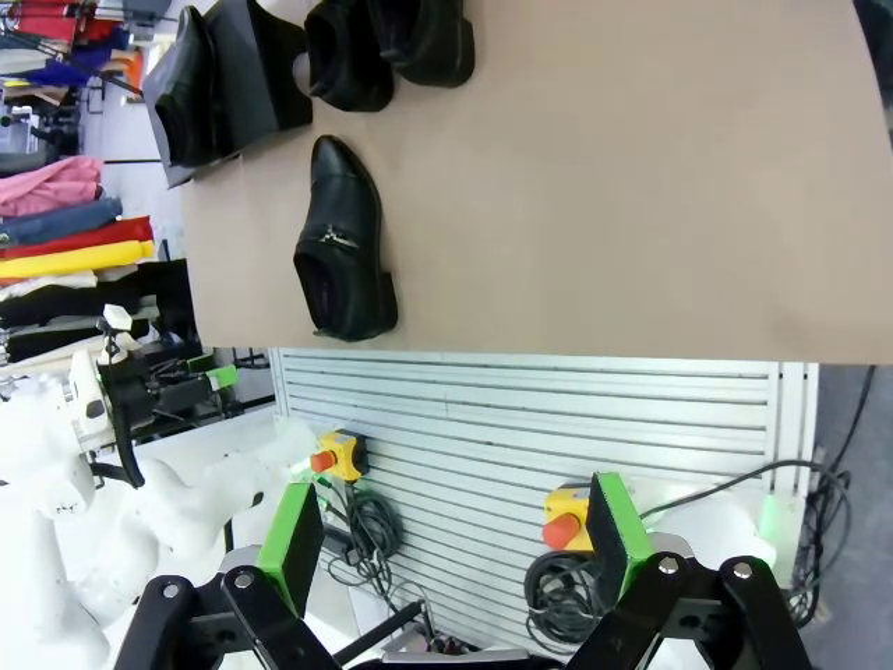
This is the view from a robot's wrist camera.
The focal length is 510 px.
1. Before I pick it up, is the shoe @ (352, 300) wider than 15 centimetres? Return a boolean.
False
